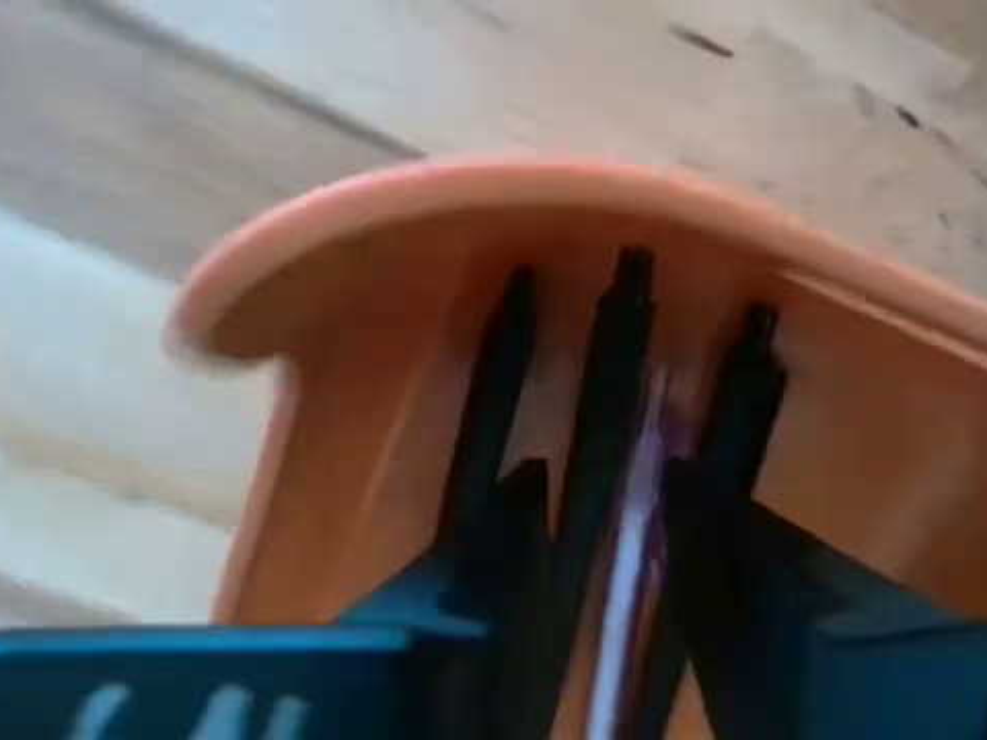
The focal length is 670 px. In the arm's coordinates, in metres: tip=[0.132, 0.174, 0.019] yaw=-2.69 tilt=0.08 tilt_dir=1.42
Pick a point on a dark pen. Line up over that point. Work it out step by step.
Dark pen: at (628, 309)
Where the gripper would land: (609, 428)
Gap right in the picture ≈ 0.003 m
Gap up in the picture ≈ 0.022 m
Picture right, in the arm's axes = (cos(yaw), sin(yaw)) = (cos(-2.69), sin(-2.69)) = (-0.900, -0.436)
Picture up, in the arm's axes = (-sin(yaw), cos(yaw)) = (0.436, -0.900)
Move = gap right × picture right + gap up × picture up = 0.003 × (-0.900, -0.436) + 0.022 × (0.436, -0.900) = (0.007, -0.021) m
Goal = tip + move = (0.132, 0.174) + (0.007, -0.021) = (0.139, 0.153) m
Distance to move = √(0.007² + (-0.021)²) = 0.022 m
Lined up to begin with (within 0.02 m)? 0.022 ≥ 0.02, so no
